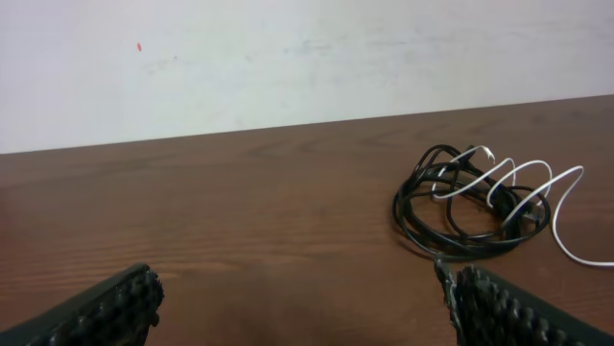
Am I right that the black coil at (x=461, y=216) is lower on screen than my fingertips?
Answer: No
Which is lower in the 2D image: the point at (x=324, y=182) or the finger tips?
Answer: The finger tips
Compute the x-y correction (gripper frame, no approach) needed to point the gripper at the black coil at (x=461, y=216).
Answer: Right: 179 mm, down: 133 mm
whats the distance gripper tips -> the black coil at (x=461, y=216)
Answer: About 323 mm
